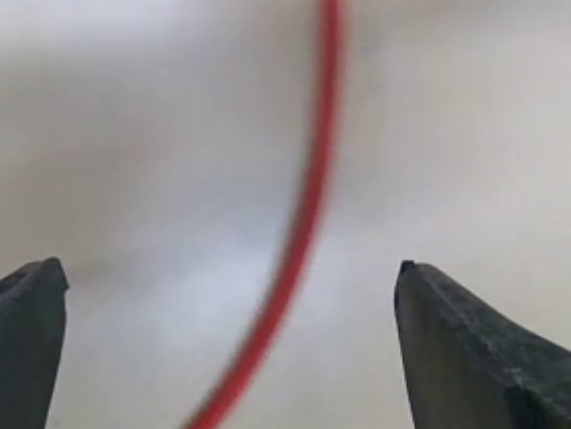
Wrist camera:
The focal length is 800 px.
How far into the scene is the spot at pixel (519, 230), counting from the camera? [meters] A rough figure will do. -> About 0.26 m
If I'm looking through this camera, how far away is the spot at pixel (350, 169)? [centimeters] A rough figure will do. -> About 23 cm
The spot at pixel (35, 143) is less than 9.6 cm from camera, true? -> No
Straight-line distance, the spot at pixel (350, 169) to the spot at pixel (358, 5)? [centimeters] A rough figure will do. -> About 5 cm
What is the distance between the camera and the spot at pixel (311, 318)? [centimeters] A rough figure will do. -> About 23 cm
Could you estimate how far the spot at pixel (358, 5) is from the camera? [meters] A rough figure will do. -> About 0.23 m
